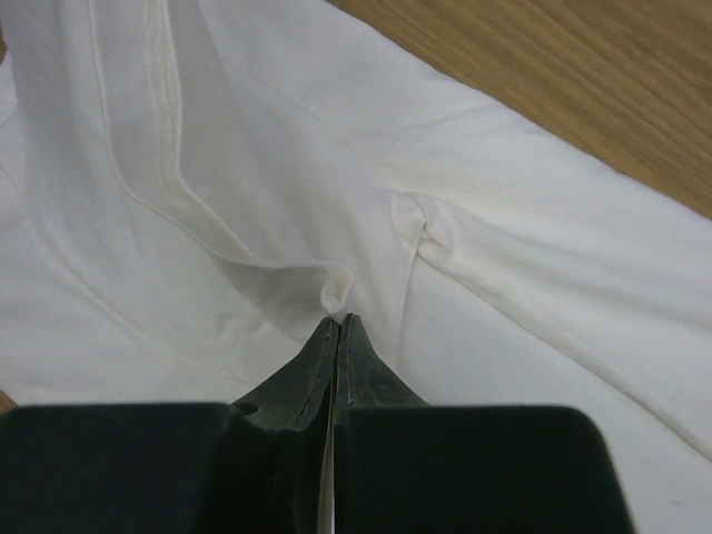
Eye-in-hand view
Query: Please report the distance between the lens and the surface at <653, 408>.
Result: Its depth is about 18.7cm.
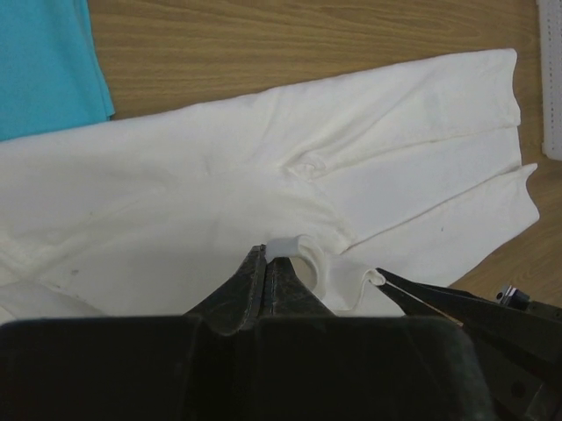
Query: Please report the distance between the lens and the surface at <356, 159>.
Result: Its depth is about 34.6cm.
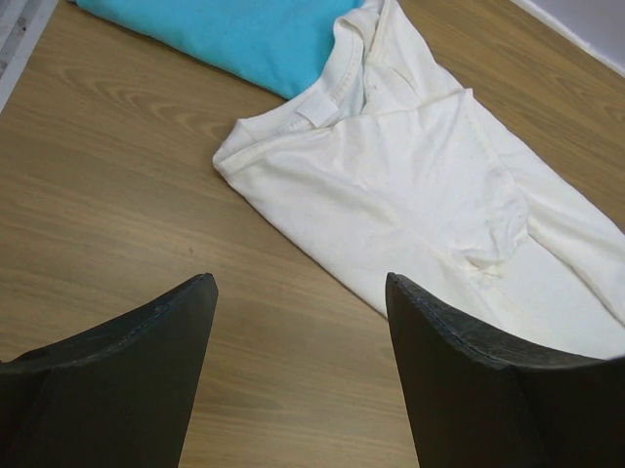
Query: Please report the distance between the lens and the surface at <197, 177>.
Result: Its depth is about 32.1cm.
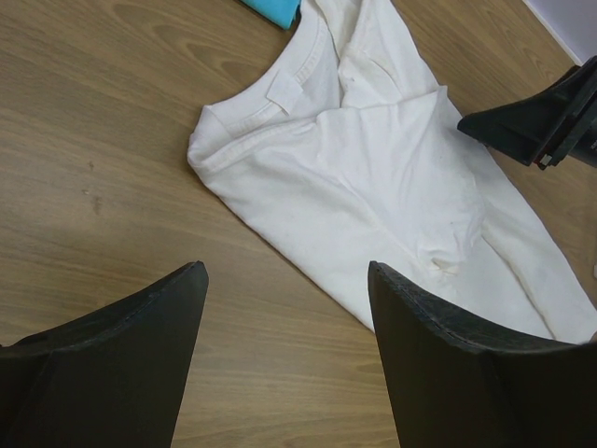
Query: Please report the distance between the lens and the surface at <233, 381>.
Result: Its depth is about 28.0cm.
